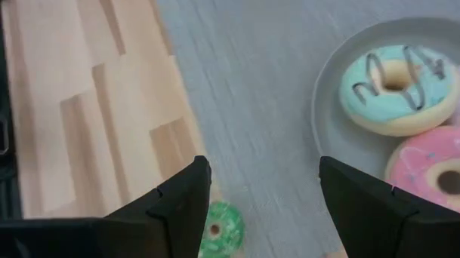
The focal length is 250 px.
Q1. Work out where to send the fingers, relative to themselves, to reach the small green donut @ (220, 229). Measure in centimeters.
A1. 2.8 cm to the left, 9.1 cm down and 5.6 cm forward to reach the small green donut @ (220, 229).

